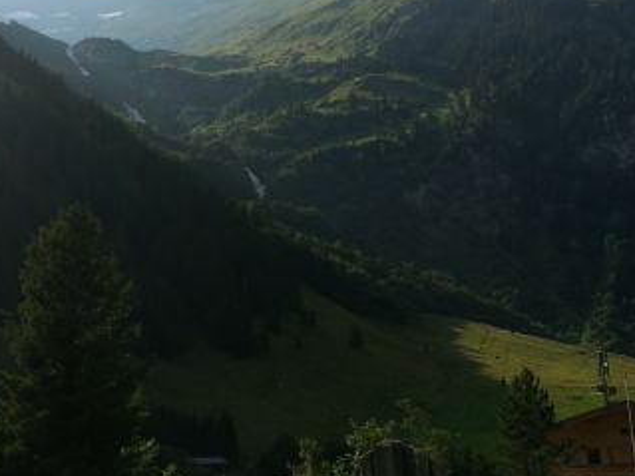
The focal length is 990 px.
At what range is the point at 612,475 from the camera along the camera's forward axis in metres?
79.6

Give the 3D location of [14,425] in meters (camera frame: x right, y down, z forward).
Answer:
(-11.17, 6.95, 35.73)

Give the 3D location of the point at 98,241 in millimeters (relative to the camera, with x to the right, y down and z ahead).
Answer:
(-8637, 201, 38257)

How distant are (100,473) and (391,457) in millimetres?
29834

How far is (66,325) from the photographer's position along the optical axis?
3656cm

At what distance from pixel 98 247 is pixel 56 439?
294 inches

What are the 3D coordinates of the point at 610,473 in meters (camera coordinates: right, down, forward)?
(22.30, 18.11, 79.87)

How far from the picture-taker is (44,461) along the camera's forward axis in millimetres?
35108

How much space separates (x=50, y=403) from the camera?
3569 cm

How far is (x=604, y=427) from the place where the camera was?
8132 cm

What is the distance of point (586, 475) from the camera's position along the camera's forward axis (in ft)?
268

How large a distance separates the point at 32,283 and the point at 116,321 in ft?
11.6

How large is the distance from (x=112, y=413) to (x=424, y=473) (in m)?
30.0

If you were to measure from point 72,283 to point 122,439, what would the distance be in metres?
6.13

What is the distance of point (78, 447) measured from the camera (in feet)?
116

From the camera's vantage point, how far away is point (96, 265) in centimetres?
3740

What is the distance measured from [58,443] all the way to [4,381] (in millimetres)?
3271

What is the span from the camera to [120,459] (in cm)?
3612
